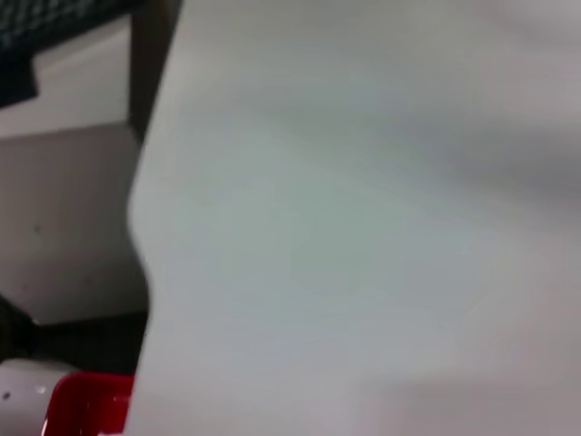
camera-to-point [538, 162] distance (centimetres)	26.4
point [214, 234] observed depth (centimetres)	26.1
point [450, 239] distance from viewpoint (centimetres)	25.0
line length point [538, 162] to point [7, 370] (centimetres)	76.2
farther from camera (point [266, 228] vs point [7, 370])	point [7, 370]
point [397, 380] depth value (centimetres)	22.5
